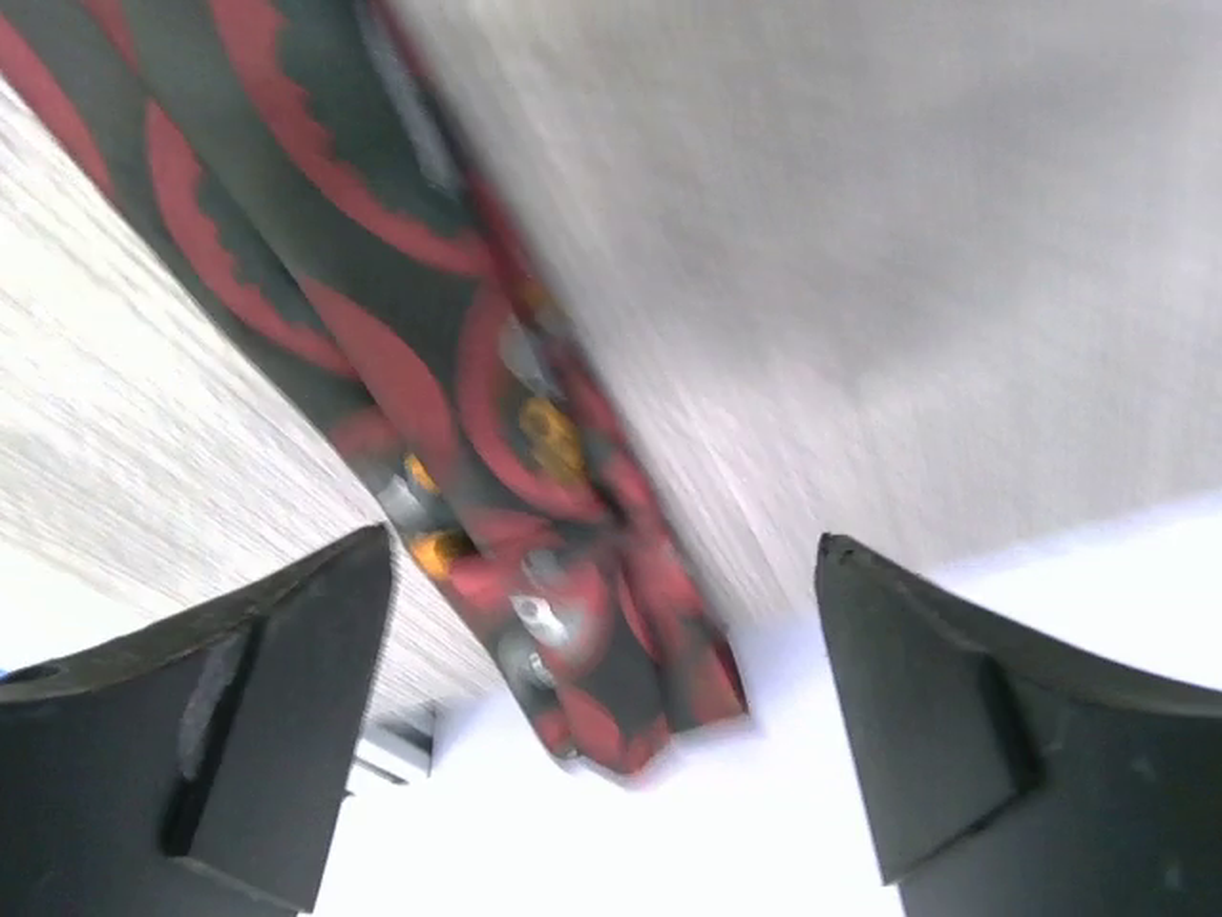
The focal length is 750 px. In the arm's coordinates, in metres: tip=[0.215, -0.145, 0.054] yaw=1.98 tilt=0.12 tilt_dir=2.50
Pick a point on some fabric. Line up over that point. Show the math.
Fabric: pixel (291, 167)
Where the gripper would land: (586, 418)
Offset right in the image ≈ -0.049 m
Offset up in the image ≈ 0.063 m
Image right, in the arm's axes = (cos(yaw), sin(yaw)) = (cos(1.98), sin(1.98)) = (-0.398, 0.917)
Image up, in the arm's axes = (-sin(yaw), cos(yaw)) = (-0.917, -0.398)
Move = offset right * image right + offset up * image up = -0.049 * (-0.398, 0.917) + 0.063 * (-0.917, -0.398) = (-0.038, -0.070) m
Target = tip + move = (0.215, -0.145) + (-0.038, -0.070) = (0.177, -0.215) m
Length of the move = sqrt((-0.038)^2 + (-0.070)^2) = 0.080 m
Lined up before the move (within 0.02 m)? 0.080 >= 0.02, so no
